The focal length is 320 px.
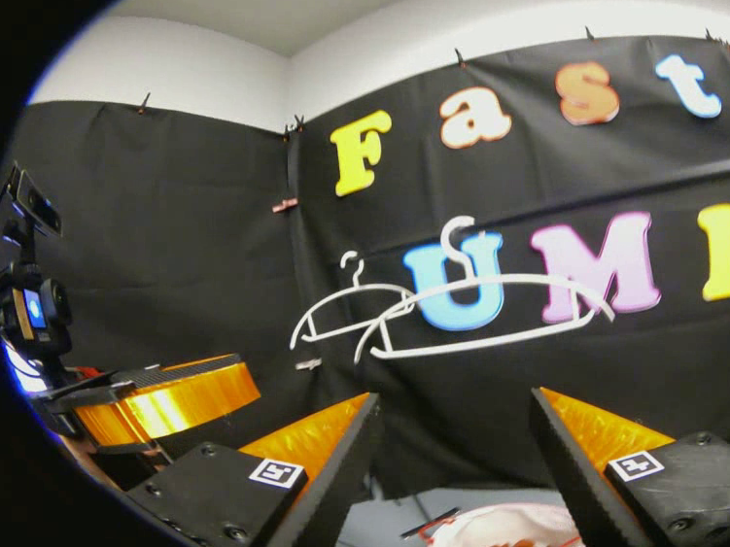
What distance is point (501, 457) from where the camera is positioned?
90.4 centimetres

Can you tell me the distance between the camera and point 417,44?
1.246m

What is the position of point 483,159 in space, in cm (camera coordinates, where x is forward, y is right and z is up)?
(80.5, 33.3, 38.2)

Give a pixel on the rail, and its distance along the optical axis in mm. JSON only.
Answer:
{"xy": [651, 182], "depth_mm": 519}

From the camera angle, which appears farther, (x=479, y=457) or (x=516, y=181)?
(x=479, y=457)

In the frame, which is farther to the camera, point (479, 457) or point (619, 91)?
point (479, 457)

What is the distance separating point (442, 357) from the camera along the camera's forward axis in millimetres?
956

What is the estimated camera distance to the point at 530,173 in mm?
729

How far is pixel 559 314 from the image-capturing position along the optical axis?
0.720 meters

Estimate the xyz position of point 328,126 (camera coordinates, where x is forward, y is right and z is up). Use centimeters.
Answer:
(112.9, -18.5, 65.9)

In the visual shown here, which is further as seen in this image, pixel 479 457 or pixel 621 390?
pixel 479 457

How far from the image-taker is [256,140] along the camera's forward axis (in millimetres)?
1168

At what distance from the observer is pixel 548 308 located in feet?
2.416

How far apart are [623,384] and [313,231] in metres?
1.235

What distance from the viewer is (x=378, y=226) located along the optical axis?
1.035 meters

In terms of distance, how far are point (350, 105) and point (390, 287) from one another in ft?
2.663

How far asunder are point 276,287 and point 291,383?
0.433m

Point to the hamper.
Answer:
[496, 515]

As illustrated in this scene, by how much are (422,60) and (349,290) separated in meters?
1.350
